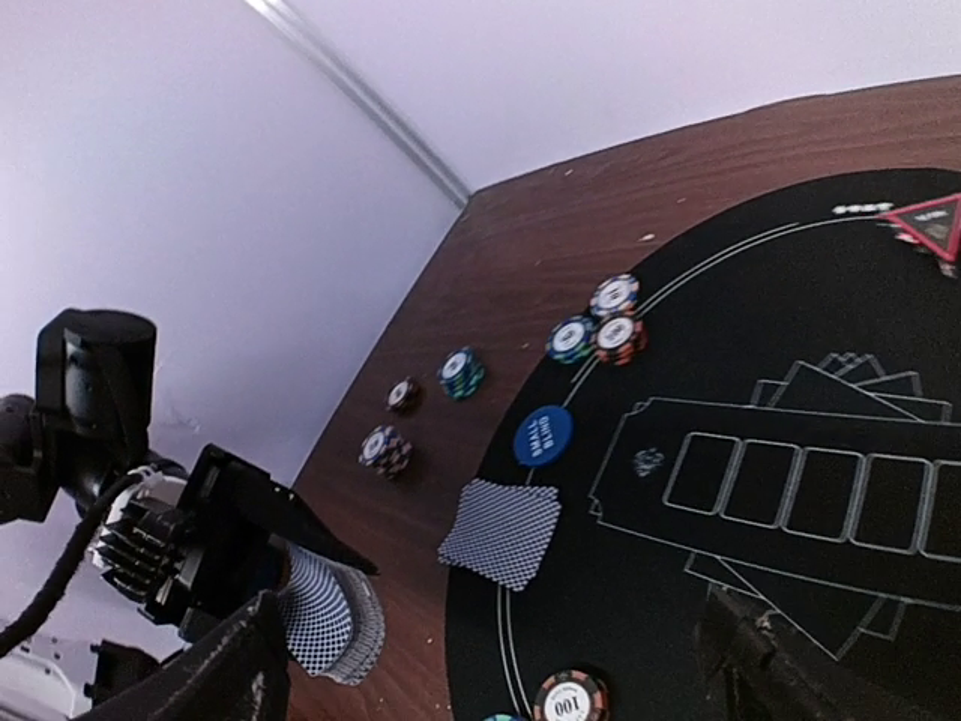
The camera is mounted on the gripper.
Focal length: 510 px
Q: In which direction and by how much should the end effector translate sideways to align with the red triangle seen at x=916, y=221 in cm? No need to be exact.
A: 26 centimetres to the right
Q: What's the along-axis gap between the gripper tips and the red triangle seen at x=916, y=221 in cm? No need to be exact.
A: 18 centimetres
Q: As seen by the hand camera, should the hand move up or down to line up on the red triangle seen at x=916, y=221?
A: up
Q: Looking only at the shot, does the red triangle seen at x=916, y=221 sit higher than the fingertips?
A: yes
